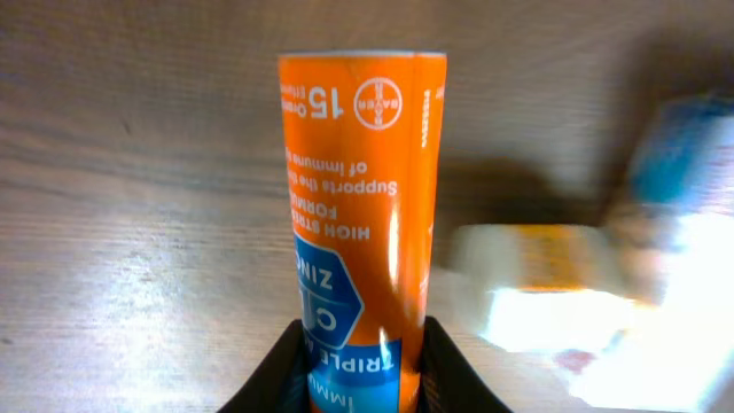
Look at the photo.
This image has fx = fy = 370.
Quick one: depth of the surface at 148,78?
4.5 in
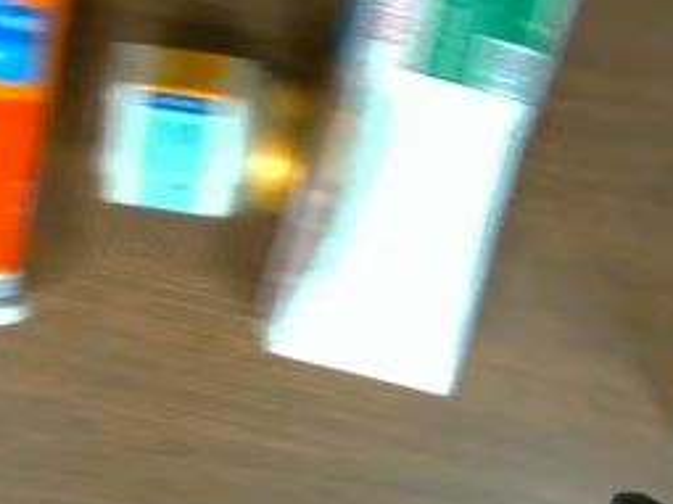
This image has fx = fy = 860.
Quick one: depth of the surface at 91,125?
9.9 in
